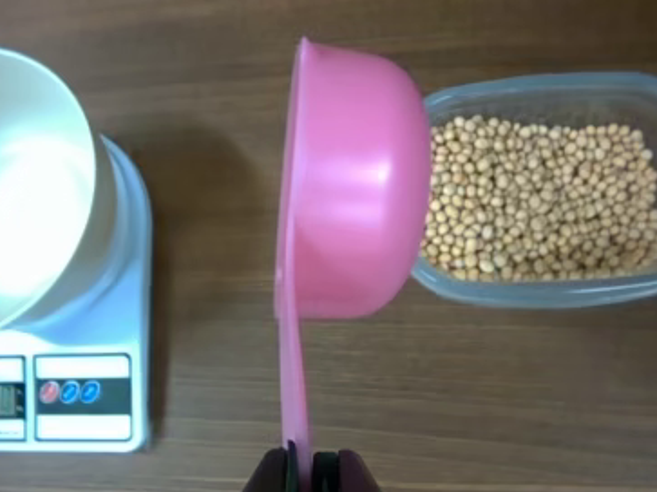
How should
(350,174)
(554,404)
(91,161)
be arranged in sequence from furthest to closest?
(554,404) > (91,161) > (350,174)

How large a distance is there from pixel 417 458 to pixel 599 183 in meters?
0.19

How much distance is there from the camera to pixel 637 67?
38.5cm

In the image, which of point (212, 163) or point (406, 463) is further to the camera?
point (212, 163)

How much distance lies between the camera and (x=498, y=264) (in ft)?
1.00

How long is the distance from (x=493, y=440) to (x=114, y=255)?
257 mm

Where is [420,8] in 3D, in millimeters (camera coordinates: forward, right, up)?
(414, 64, 165)

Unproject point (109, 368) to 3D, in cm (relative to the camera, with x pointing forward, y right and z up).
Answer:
(36.5, -13.9, -7.7)

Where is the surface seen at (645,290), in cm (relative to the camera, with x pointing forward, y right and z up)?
(29.0, 15.5, -2.2)

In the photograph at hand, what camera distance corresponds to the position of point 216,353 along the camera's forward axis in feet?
1.25

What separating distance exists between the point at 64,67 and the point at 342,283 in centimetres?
40.1

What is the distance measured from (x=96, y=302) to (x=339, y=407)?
0.552 feet

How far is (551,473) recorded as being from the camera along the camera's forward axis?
339 millimetres

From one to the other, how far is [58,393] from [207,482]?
0.11 metres

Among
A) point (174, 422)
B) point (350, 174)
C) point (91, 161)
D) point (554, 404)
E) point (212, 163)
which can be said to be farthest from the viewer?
point (212, 163)

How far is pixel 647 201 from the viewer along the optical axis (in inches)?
13.00

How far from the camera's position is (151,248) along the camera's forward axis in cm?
39.0

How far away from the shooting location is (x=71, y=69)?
441 millimetres

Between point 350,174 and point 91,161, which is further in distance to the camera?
point 91,161

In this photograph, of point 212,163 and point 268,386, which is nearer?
point 268,386

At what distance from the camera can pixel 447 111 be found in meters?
0.33

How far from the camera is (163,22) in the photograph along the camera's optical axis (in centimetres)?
43.8
